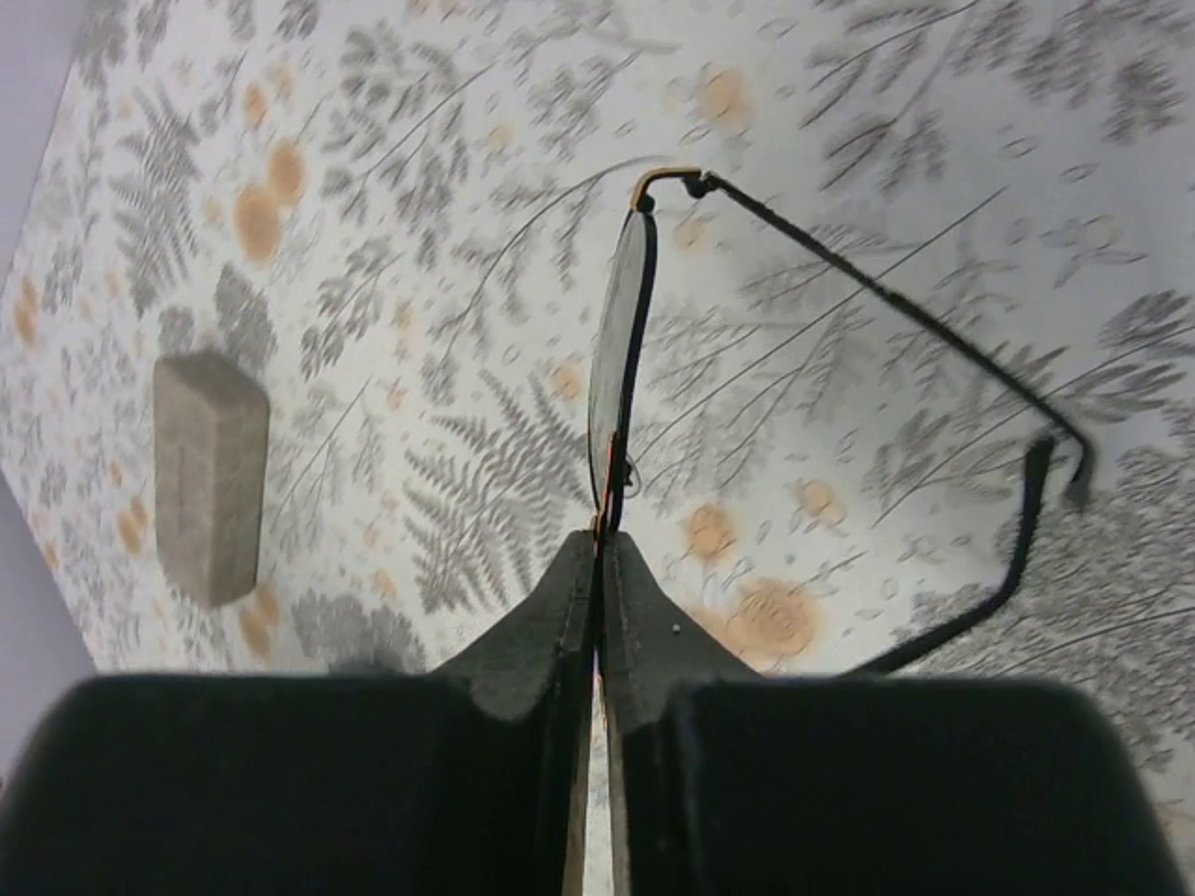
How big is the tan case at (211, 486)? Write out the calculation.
Real span ~ 16.5 cm
Edges: (211, 351), (211, 609)
Span in pixels = 609 - 351 = 258 px
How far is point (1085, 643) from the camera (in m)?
0.21
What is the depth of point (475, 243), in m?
0.30
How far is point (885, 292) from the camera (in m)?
0.21
